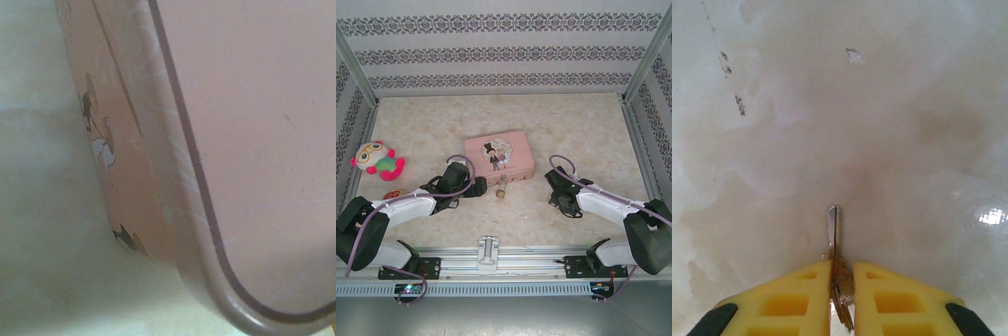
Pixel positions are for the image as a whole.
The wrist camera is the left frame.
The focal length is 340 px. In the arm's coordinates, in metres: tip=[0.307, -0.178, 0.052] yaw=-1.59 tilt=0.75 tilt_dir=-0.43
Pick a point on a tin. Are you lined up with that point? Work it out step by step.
Tin: at (296, 98)
Going straight down, the gripper lands at: (153, 261)
Offset right in the picture ≈ 0.008 m
Offset up in the picture ≈ 0.032 m
Picture right, in the arm's axes = (cos(yaw), sin(yaw)) = (cos(-1.59), sin(-1.59)) = (-0.019, -1.000)
Picture up, in the arm's axes = (-sin(yaw), cos(yaw)) = (1.000, -0.019)
Move = offset right · picture right + offset up · picture up = 0.008 · (-0.019, -1.000) + 0.032 · (1.000, -0.019) = (0.032, -0.009) m
Goal = tip + move = (0.307, -0.178) + (0.032, -0.009) = (0.339, -0.187) m
Length of the move = √(0.032² + (-0.009)²) = 0.033 m
Lined up (within 0.02 m)? 0.033 ≥ 0.02, so no
